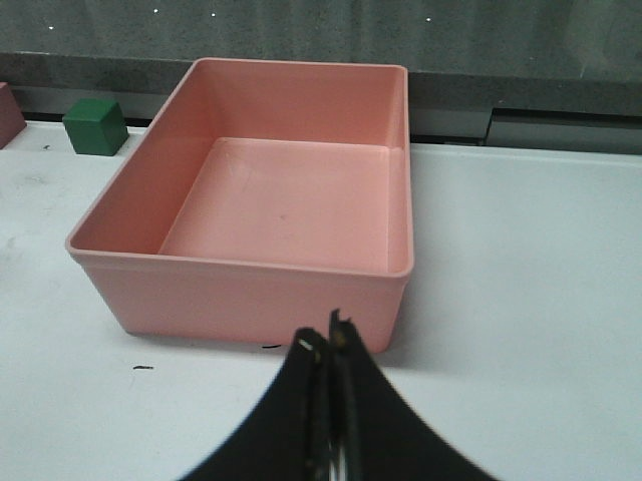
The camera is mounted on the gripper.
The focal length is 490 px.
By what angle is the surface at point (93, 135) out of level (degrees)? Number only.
89
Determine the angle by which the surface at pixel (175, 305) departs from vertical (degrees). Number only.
4
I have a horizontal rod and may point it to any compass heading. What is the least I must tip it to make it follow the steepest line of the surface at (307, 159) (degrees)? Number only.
1
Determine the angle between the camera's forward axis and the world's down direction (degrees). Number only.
46
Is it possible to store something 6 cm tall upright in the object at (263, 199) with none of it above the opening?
yes
